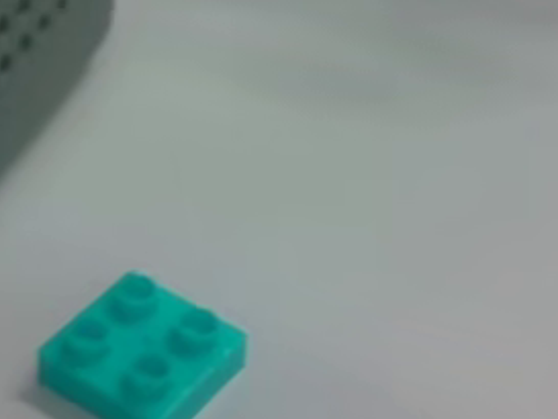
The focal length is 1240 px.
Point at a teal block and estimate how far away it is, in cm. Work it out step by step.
Position in the image: (142, 358)
Edge pixels: (77, 317), (209, 399)
Size in pixels = √((209 - 77)² + (399 - 317)²) = 155 px
Physical size ≈ 3.2 cm
Distance from the camera = focal length · physical size / size in pixels = 1240 · 3.2 / 155 = 25.6 cm
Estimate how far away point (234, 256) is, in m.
0.295
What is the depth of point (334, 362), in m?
0.268
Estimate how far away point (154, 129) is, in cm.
33.6
